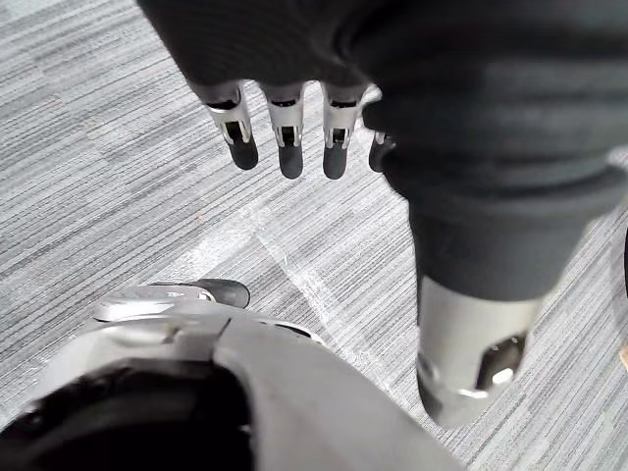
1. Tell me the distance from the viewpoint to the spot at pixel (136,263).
Somewhere near 55.3cm.
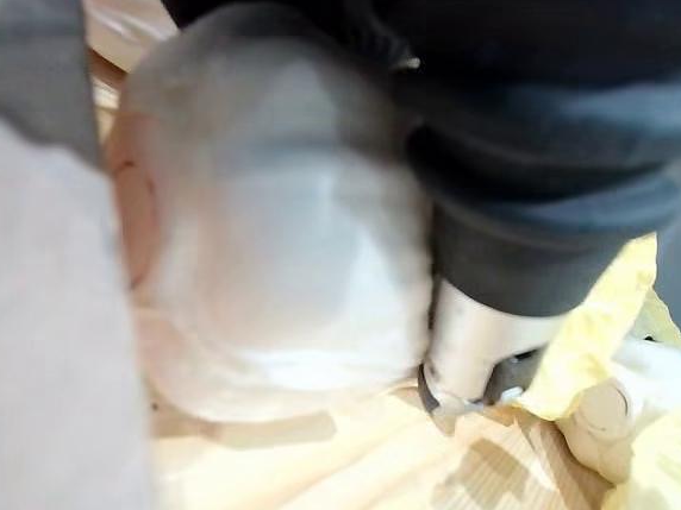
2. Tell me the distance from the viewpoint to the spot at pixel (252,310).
Somewhere near 7.4cm.
